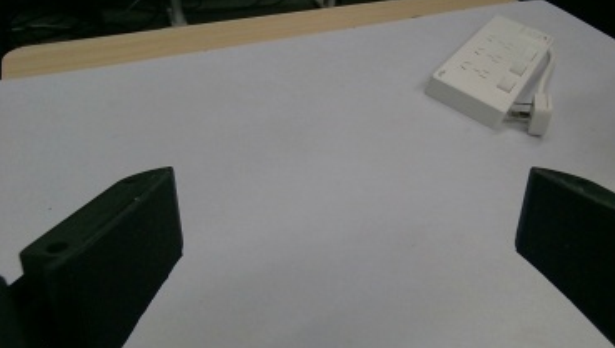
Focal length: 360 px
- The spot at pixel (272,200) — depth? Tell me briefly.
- Approximately 288 mm.
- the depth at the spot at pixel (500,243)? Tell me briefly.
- The camera is 281 mm from the spot at pixel (500,243).
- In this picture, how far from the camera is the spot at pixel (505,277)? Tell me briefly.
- Roughly 262 mm.
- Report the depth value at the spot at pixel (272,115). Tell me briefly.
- Looks like 355 mm.
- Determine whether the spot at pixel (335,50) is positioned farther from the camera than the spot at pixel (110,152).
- Yes.
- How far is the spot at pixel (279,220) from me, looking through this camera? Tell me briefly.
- 277 mm, roughly.
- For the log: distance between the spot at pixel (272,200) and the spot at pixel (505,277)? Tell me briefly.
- About 187 mm apart.
